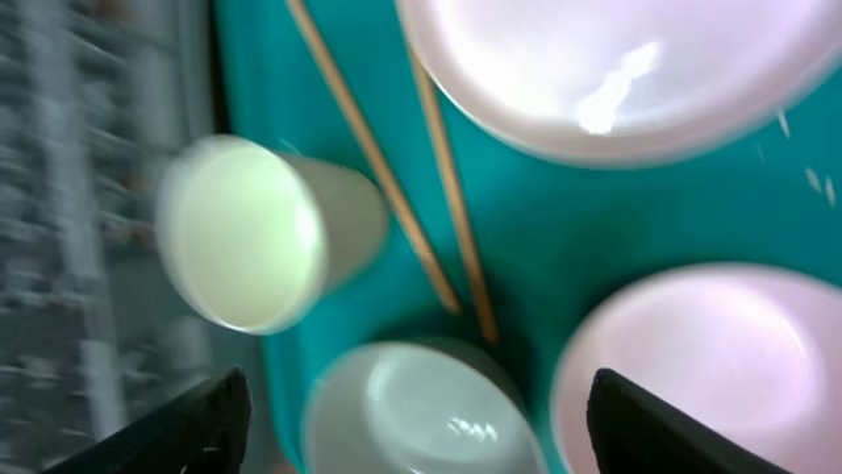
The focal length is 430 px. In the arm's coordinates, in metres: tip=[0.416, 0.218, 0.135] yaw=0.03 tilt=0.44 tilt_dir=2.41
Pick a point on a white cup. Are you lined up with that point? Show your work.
White cup: at (253, 257)
Going straight down, the gripper lands at: (503, 271)
Offset right in the picture: about -0.105 m
Offset up in the picture: about 0.011 m
Picture right, in the arm's axes = (cos(yaw), sin(yaw)) = (cos(0.03), sin(0.03)) = (1.000, 0.030)
Picture up, in the arm's axes = (-sin(yaw), cos(yaw)) = (-0.030, 1.000)
Move = offset right * picture right + offset up * picture up = -0.105 * (1.000, 0.030) + 0.011 * (-0.030, 1.000) = (-0.105, 0.008) m
Goal = tip + move = (0.416, 0.218) + (-0.105, 0.008) = (0.311, 0.226) m
Distance to move = sqrt((-0.105)^2 + 0.008^2) = 0.105 m
Lined up (within 0.02 m)? 0.105 >= 0.02, so no
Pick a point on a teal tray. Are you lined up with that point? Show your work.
Teal tray: at (583, 229)
Going straight down, the gripper lands at: (503, 271)
Offset right in the picture: about 0.038 m
Offset up in the picture: about 0.023 m
Picture right, in the arm's axes = (cos(yaw), sin(yaw)) = (cos(0.03), sin(0.03)) = (1.000, 0.030)
Picture up, in the arm's axes = (-sin(yaw), cos(yaw)) = (-0.030, 1.000)
Move = offset right * picture right + offset up * picture up = 0.038 * (1.000, 0.030) + 0.023 * (-0.030, 1.000) = (0.037, 0.024) m
Goal = tip + move = (0.416, 0.218) + (0.037, 0.024) = (0.453, 0.242) m
Distance to move = sqrt(0.037^2 + 0.024^2) = 0.044 m
Lined up (within 0.02 m)? 0.044 >= 0.02, so no
